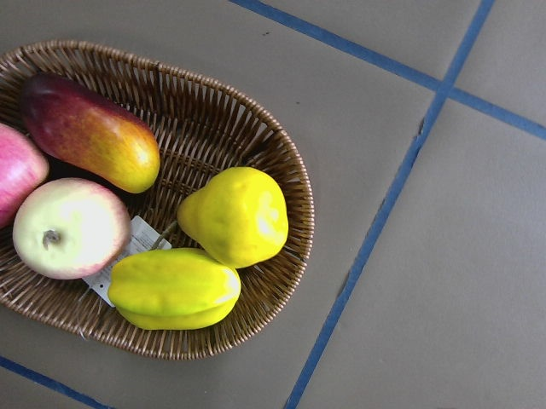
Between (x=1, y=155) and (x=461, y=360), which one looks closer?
(x=1, y=155)

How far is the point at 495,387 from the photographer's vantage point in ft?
1.183

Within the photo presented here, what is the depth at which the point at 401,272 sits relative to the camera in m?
0.353

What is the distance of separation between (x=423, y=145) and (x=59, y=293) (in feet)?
1.111

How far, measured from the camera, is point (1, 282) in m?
0.331

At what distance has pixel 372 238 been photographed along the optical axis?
1.153ft

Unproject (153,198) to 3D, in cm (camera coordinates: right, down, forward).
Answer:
(-10.5, -0.4, 34.3)

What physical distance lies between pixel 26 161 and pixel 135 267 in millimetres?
111

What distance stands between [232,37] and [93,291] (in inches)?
9.83

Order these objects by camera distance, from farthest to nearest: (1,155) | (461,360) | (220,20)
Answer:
(461,360)
(220,20)
(1,155)

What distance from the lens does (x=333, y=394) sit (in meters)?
0.368

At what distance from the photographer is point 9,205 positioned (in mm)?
289

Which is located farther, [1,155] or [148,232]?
[148,232]

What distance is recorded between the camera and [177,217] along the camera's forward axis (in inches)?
12.78

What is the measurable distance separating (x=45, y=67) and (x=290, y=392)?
351mm

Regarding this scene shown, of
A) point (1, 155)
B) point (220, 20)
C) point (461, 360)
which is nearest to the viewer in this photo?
point (1, 155)

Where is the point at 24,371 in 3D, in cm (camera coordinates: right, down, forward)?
(-24.0, 16.2, 37.8)

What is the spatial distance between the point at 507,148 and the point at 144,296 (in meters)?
0.321

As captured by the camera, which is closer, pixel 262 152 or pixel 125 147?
pixel 125 147

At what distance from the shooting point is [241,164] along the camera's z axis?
34.2cm

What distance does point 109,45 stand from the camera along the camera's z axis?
343 millimetres

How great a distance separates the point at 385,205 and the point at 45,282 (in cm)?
30.3

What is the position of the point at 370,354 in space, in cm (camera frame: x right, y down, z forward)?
(8.9, 14.0, 36.2)
